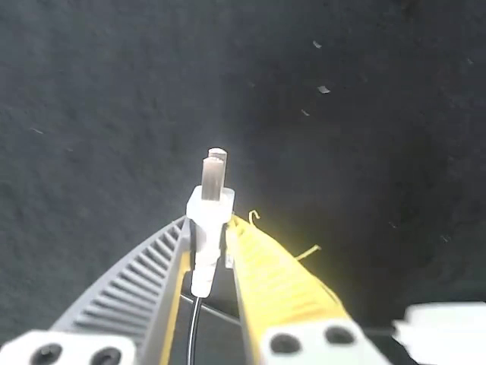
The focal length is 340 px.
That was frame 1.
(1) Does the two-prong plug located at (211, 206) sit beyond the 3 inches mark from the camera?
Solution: yes
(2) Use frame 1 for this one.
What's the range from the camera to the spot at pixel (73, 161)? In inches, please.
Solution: Estimated at 6.3 inches.
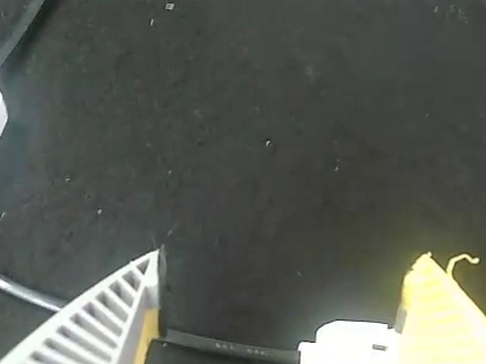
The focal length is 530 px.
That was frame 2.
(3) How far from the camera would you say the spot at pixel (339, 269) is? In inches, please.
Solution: 8.4 inches or so.
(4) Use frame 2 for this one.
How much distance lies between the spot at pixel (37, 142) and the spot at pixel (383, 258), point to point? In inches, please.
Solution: The distance is about 5.7 inches.
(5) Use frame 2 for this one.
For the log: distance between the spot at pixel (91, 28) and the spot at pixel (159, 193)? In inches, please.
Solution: Close to 3.2 inches.
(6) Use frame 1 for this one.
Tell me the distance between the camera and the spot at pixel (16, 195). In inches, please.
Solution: I'd say 6.5 inches.
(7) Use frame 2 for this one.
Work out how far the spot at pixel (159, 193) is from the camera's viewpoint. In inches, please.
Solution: Roughly 8.2 inches from the viewpoint.
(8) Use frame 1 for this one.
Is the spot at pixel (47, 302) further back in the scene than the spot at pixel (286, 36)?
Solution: yes
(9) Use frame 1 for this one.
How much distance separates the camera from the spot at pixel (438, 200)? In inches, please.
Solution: 6.7 inches from the camera.
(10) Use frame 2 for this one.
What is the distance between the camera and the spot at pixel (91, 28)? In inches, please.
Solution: 9.1 inches from the camera.
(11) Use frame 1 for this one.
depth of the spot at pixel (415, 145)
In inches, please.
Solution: It's 6.4 inches away.
